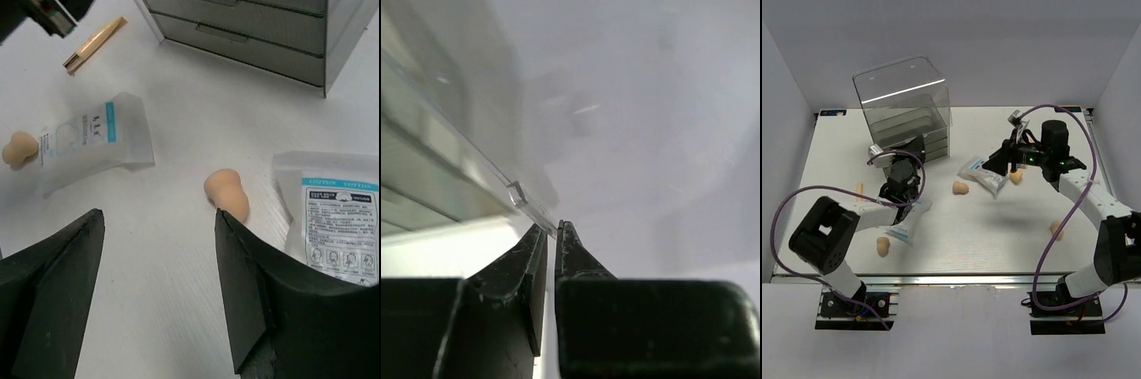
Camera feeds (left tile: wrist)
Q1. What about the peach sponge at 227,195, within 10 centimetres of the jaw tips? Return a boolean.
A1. False

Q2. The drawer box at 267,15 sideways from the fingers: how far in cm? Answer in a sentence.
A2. That's 9 centimetres right.

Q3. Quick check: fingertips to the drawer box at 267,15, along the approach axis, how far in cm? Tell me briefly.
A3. About 23 centimetres, forward only.

